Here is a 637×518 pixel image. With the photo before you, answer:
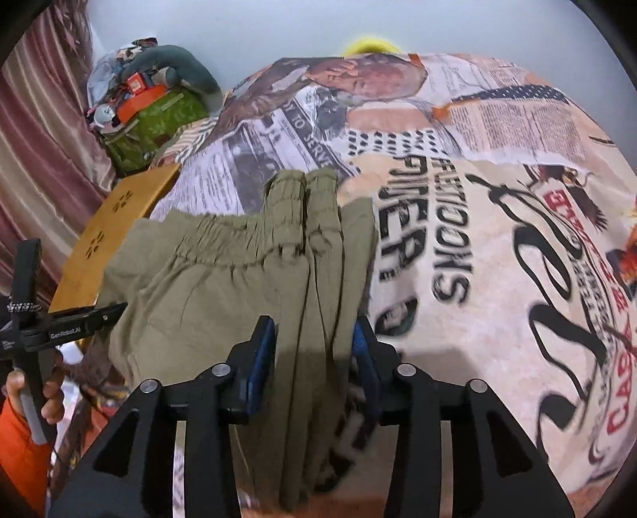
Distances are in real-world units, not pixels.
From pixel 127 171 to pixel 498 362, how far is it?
176.2cm

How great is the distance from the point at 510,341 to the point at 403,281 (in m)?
0.069

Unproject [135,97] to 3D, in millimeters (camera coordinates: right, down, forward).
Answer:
(-859, -817, 755)

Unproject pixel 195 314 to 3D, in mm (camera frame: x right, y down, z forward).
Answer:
(-82, 35, 157)

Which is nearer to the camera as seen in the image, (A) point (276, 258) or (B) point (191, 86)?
(A) point (276, 258)

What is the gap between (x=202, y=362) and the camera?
136 millimetres

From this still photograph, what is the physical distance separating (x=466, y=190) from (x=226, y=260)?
0.192 metres

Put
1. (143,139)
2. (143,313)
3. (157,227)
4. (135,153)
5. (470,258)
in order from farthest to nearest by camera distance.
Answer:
(135,153) > (143,139) > (157,227) > (143,313) > (470,258)

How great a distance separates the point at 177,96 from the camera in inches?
38.14

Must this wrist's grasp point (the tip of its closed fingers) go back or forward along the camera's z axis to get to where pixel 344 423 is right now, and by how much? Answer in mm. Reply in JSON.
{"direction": "back", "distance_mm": 27}

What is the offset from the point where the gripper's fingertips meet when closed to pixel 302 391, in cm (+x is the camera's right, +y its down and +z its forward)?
(-0.5, 1.9, -3.0)

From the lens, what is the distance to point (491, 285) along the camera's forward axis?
0.347 feet

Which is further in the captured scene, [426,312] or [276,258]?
[276,258]

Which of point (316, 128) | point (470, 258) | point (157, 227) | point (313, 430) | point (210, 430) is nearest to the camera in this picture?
point (210, 430)

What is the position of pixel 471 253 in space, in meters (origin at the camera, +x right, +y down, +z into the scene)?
(0.091, -0.006, 0.119)

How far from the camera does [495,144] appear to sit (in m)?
0.204

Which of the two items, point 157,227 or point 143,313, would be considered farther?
point 157,227

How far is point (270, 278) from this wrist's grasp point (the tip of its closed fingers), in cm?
4.1

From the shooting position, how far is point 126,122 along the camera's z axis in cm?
83.3

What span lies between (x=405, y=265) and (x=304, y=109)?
0.302 metres

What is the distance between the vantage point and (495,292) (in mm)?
103

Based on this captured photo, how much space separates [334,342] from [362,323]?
1.7 cm

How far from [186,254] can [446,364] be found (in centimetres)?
21.2

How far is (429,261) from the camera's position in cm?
12.3

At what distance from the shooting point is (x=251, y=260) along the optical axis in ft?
0.542

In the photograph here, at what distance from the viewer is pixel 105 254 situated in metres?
0.380

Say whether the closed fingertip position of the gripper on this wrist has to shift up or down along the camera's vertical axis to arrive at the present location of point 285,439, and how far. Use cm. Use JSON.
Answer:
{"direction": "down", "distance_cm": 3.8}
